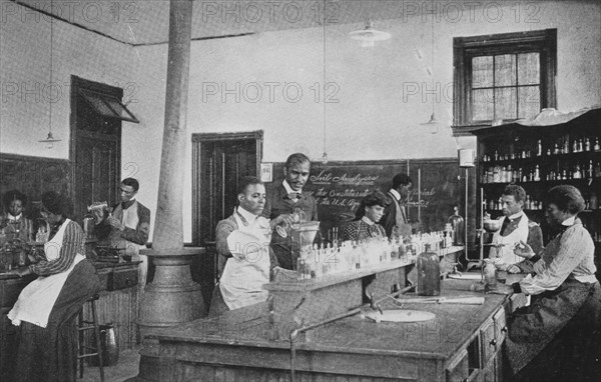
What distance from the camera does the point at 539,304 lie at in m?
4.59

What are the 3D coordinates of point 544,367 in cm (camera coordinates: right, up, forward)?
(172, -125, 471)

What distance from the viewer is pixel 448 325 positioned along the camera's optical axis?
335 centimetres

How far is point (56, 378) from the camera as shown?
15.9 feet

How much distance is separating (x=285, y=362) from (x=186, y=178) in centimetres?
716

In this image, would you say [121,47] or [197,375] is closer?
[197,375]

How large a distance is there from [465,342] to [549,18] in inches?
239

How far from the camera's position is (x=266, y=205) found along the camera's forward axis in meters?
5.68

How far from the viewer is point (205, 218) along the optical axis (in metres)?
9.76

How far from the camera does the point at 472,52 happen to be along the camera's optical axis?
836 cm

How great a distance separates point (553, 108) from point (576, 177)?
3.07 ft

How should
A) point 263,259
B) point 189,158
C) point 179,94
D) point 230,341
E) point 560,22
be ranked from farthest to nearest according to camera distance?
1. point 189,158
2. point 560,22
3. point 179,94
4. point 263,259
5. point 230,341

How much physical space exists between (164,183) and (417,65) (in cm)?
397

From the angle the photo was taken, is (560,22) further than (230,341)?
Yes

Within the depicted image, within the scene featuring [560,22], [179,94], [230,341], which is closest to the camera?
[230,341]

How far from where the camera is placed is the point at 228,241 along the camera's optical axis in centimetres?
437

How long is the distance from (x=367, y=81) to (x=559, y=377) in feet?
16.4

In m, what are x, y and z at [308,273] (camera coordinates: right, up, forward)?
(0.04, -0.41, 3.30)

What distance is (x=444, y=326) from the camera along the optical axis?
10.9 feet

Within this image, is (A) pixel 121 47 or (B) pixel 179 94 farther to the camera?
(A) pixel 121 47

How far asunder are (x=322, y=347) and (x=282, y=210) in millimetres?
4223

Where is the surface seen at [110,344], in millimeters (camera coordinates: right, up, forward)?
(-1794, -1454, 6312)

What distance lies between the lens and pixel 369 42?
7.46m
